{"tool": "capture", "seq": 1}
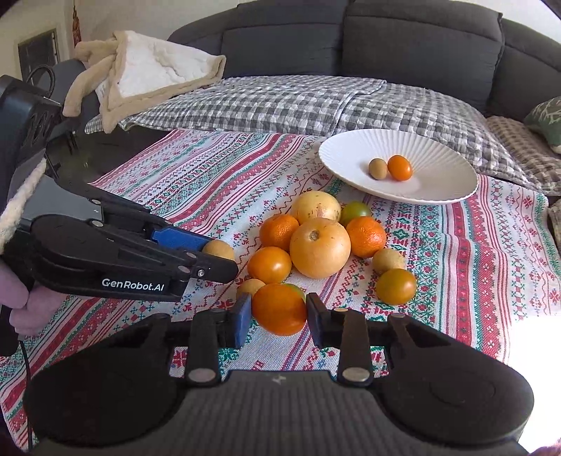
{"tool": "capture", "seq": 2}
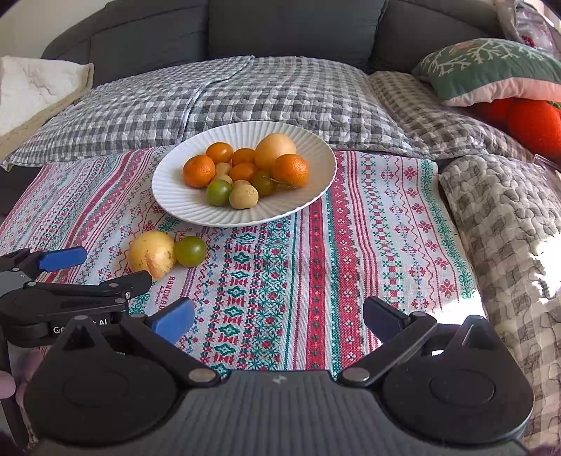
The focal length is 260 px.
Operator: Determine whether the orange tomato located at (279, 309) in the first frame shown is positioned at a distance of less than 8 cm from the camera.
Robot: no
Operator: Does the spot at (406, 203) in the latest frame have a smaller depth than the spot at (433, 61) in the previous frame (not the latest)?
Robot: yes
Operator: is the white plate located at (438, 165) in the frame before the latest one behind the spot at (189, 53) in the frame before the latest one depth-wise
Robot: no
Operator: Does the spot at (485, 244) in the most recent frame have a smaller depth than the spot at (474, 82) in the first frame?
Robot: yes
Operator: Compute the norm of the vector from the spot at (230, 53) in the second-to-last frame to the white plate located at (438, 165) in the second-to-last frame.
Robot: 107.0 cm
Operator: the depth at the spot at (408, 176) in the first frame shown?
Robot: 29.9 cm
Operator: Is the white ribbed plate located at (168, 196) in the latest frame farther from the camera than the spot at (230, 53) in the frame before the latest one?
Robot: no
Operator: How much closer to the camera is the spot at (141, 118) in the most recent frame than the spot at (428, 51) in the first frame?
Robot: 18.3 cm
